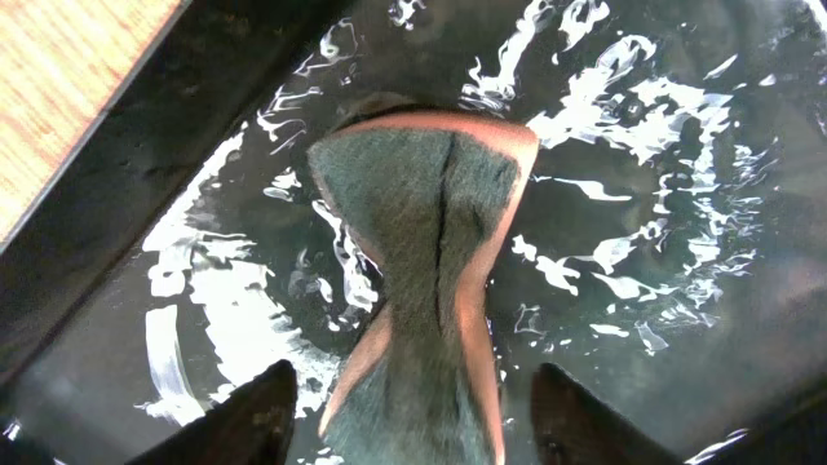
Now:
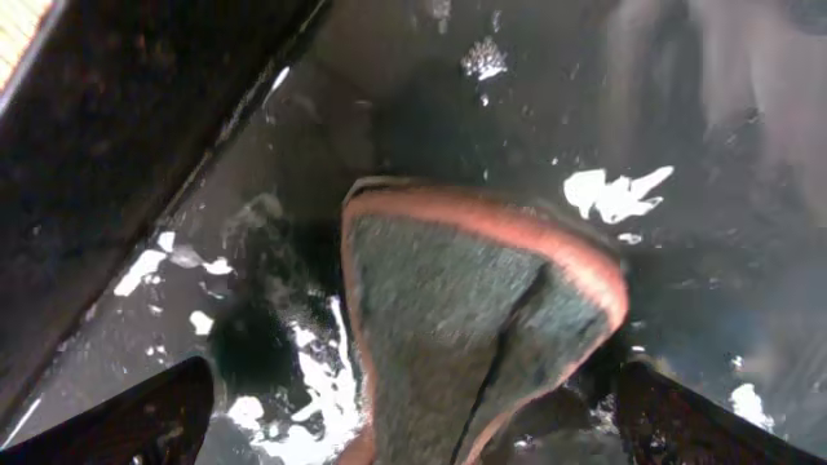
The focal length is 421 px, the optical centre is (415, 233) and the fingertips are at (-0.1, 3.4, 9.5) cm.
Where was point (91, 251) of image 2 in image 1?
[161, 174]
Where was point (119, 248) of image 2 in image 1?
[185, 170]
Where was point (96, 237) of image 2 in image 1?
[168, 163]
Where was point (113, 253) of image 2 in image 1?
[178, 174]
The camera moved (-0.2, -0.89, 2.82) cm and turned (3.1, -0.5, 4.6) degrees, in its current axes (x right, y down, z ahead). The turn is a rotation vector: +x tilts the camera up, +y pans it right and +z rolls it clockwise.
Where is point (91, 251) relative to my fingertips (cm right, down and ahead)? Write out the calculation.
In image 1: (161, 174)
Lens distortion: small
Without the rotation = (161, 174) rotated by (-3.1, 0.5, -4.6) degrees = (164, 217)
Shift in x = 164 - 91 = 73 px
Pixels from centre = 164 - 415 = -251 px
Depth = (focal length · move right - pixels from centre · move ahead) / shift = (421 · (-0.2) - (-251) · 2.82) / 73 = (-84.2 - (-707.82)) / 73 = 623.62 / 73 = 8.5 cm
Right of the camera = (x - centre x) · depth / focal length = (91 - 415) · 8.5 / 421 = -6.5 cm
Down from the camera = (y - centre y) · depth / focal length = (251 - 233) · 8.5 / 421 = 0.4 cm
From the fingertips = (right, down, depth) - fingertips = (-6.5, 0.4, 8.5) - (-0.1, 3.4, 9.5) = (-6.4, -3.0, -1.0) cm
Would the fingertips close on that exact spot? no
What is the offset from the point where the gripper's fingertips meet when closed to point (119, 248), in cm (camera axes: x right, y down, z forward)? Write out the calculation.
In image 1: (185, 170)
Lens distortion: small
Without the rotation = (185, 170) rotated by (-3.1, 0.5, -4.6) degrees = (188, 212)
Shift in x = 188 - 119 = 69 px
Pixels from centre = 188 - 415 = -227 px
Depth = (focal length · move right - pixels from centre · move ahead) / shift = (421 · (-0.2) - (-227) · 2.82) / 69 = (-84.2 - (-640.14)) / 69 = 555.94 / 69 = 8.1 cm
Right of the camera = (x - centre x) · depth / focal length = (119 - 415) · 8.1 / 421 = -5.7 cm
Down from the camera = (y - centre y) · depth / focal length = (248 - 233) · 8.1 / 421 = 0.3 cm
From the fingertips = (right, down, depth) - fingertips = (-5.7, 0.3, 8.1) - (-0.1, 3.4, 9.5) = (-5.6, -3.1, -1.4) cm
Would the fingertips close on that exact spot? no
